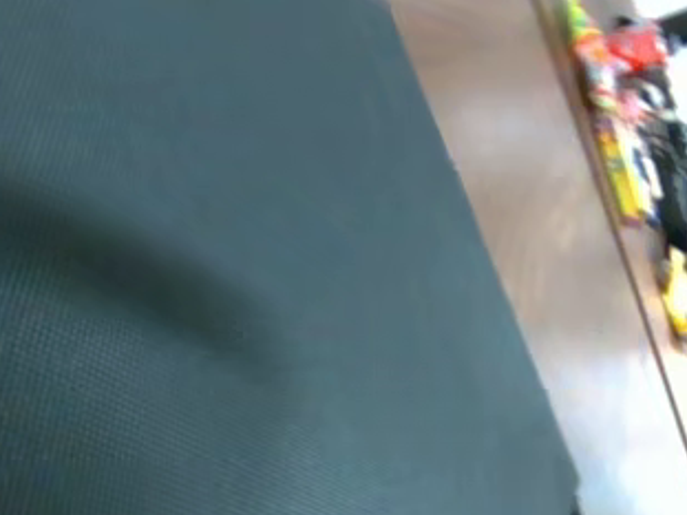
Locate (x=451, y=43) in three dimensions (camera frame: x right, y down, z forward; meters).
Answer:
(0.082, -0.161, 0.548)

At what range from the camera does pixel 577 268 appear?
69.1 centimetres

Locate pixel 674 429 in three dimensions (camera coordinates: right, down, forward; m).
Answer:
(0.424, 0.221, 0.895)

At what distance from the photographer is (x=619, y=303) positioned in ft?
2.70

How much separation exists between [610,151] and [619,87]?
0.13 meters

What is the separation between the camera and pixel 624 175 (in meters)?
0.98

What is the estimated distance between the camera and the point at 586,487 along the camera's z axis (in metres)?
0.54

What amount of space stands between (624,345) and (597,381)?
6.02 inches

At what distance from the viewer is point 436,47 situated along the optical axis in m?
0.52

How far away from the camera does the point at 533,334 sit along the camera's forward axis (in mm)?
525

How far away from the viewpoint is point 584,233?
76.3cm

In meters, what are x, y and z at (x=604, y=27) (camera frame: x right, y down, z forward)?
(0.513, -0.451, 1.419)

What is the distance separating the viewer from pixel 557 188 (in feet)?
2.32

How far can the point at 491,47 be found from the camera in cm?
64.0
